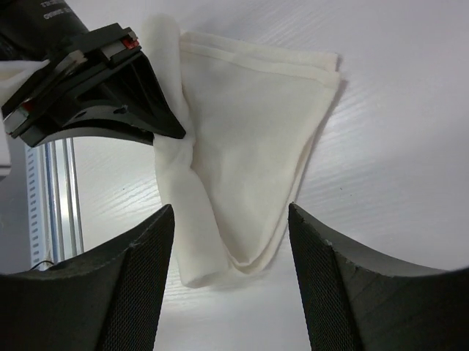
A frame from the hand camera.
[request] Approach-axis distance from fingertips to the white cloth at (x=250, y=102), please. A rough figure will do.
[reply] 12 centimeters
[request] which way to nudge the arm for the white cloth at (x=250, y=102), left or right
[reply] right
